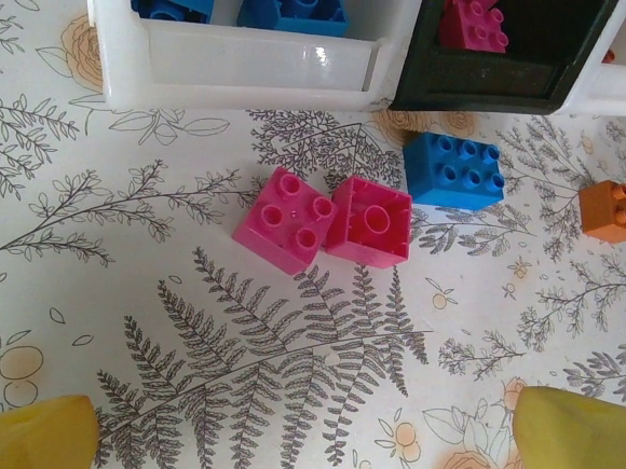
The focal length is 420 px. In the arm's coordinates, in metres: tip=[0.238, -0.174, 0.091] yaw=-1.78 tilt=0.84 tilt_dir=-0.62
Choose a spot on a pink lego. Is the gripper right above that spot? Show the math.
Pink lego: pixel (471, 27)
Where the gripper would land: (222, 403)
Gap right in the image ≈ 0.129 m
Gap up in the image ≈ 0.203 m
Image right, in the arm's axes = (cos(yaw), sin(yaw)) = (cos(-1.78), sin(-1.78)) = (-0.208, -0.978)
Image up, in the arm's axes = (-sin(yaw), cos(yaw)) = (0.978, -0.208)
Move = gap right · image right + gap up · image up = 0.129 · (-0.208, -0.978) + 0.203 · (0.978, -0.208) = (0.172, -0.168) m
New position = tip + move = (0.238, -0.174) + (0.172, -0.168) = (0.410, -0.342) m
Length of the move = √(0.172² + (-0.168)²) = 0.240 m
Lined up (within 0.02 m)? 0.240 ≥ 0.02, so no
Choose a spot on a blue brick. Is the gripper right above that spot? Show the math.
Blue brick: pixel (451, 171)
Where the gripper would land: (222, 403)
Gap right in the image ≈ 0.104 m
Gap up in the image ≈ 0.107 m
Image right, in the arm's axes = (cos(yaw), sin(yaw)) = (cos(-1.78), sin(-1.78)) = (-0.208, -0.978)
Image up, in the arm's axes = (-sin(yaw), cos(yaw)) = (0.978, -0.208)
Move = gap right · image right + gap up · image up = 0.104 · (-0.208, -0.978) + 0.107 · (0.978, -0.208) = (0.083, -0.124) m
New position = tip + move = (0.238, -0.174) + (0.083, -0.124) = (0.321, -0.298) m
Length of the move = √(0.083² + (-0.124)²) = 0.149 m
Lined up (within 0.02 m)? 0.149 ≥ 0.02, so no
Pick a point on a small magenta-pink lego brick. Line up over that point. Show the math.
Small magenta-pink lego brick: pixel (284, 229)
Where the gripper would land: (222, 403)
Gap right in the image ≈ 0.017 m
Gap up in the image ≈ 0.066 m
Image right, in the arm's axes = (cos(yaw), sin(yaw)) = (cos(-1.78), sin(-1.78)) = (-0.208, -0.978)
Image up, in the arm's axes = (-sin(yaw), cos(yaw)) = (0.978, -0.208)
Move = gap right · image right + gap up · image up = 0.017 · (-0.208, -0.978) + 0.066 · (0.978, -0.208) = (0.061, -0.030) m
New position = tip + move = (0.238, -0.174) + (0.061, -0.030) = (0.299, -0.204) m
Length of the move = √(0.061² + (-0.030)²) = 0.068 m
Lined up to begin with (within 0.02 m)? 0.068 ≥ 0.02, so no
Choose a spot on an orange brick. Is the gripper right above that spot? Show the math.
Orange brick: pixel (608, 202)
Where the gripper would land: (222, 403)
Gap right in the image ≈ 0.237 m
Gap up in the image ≈ 0.116 m
Image right, in the arm's axes = (cos(yaw), sin(yaw)) = (cos(-1.78), sin(-1.78)) = (-0.208, -0.978)
Image up, in the arm's axes = (-sin(yaw), cos(yaw)) = (0.978, -0.208)
Move = gap right · image right + gap up · image up = 0.237 · (-0.208, -0.978) + 0.116 · (0.978, -0.208) = (0.064, -0.256) m
New position = tip + move = (0.238, -0.174) + (0.064, -0.256) = (0.302, -0.430) m
Length of the move = √(0.064² + (-0.256)²) = 0.264 m
Lined up (within 0.02 m)? 0.264 ≥ 0.02, so no
